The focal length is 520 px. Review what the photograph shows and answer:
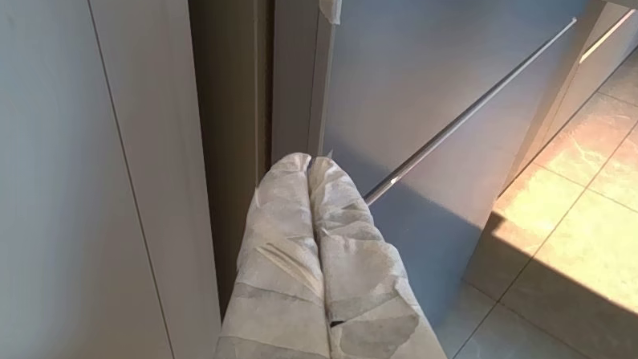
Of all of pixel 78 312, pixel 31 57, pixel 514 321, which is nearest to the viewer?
pixel 31 57

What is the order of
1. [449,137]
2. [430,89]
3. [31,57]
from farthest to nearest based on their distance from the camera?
1. [449,137]
2. [430,89]
3. [31,57]

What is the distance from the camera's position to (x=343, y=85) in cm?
34.8

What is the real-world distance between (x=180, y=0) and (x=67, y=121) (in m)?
0.10

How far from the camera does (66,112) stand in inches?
10.73

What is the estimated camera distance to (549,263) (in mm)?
1494

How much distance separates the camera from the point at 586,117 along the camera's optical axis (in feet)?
6.61

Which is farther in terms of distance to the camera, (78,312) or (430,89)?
(430,89)

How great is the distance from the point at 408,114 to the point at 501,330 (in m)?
1.03

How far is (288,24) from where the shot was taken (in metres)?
0.33

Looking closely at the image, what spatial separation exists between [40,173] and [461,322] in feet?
4.03

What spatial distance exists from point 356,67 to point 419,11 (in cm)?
7.4

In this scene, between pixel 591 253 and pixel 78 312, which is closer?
pixel 78 312

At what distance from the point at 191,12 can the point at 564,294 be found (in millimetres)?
1354

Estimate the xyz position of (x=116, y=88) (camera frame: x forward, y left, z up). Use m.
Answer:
(0.294, 0.117, 0.053)

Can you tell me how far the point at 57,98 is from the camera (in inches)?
10.41

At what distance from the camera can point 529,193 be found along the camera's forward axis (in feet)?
5.57

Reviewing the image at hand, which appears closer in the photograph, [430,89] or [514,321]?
[430,89]

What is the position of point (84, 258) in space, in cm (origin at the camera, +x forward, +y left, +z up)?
(33.3, 15.6, -5.2)

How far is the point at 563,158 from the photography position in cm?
183.7

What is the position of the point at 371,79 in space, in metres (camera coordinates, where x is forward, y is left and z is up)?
(0.377, -0.036, 0.070)

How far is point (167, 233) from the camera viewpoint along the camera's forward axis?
395mm

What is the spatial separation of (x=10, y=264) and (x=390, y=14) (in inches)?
11.11
